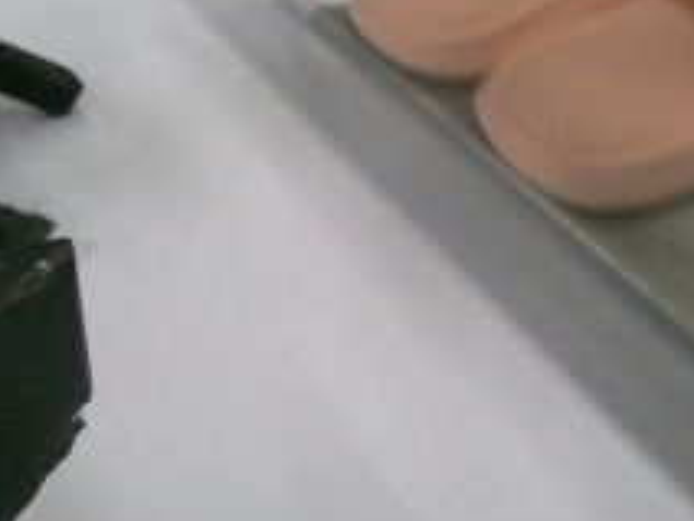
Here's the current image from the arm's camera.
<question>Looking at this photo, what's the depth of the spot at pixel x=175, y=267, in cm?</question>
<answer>28.3cm</answer>
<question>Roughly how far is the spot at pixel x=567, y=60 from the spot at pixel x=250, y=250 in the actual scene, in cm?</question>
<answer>15.0cm</answer>
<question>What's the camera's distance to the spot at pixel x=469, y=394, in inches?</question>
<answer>9.5in</answer>
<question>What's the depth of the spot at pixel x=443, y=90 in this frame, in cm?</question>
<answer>31.6cm</answer>
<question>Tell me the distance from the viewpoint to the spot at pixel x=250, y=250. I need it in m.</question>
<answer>0.285m</answer>
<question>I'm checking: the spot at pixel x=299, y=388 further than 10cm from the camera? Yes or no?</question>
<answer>yes</answer>
